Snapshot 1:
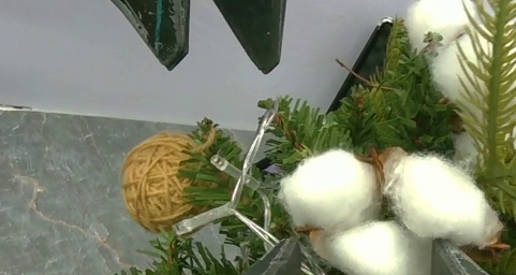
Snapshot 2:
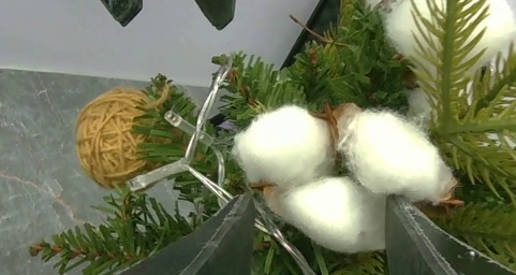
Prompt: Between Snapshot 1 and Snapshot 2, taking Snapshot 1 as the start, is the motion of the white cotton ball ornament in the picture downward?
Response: No

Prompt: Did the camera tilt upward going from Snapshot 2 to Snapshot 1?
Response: Yes

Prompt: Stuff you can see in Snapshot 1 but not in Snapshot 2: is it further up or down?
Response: Up

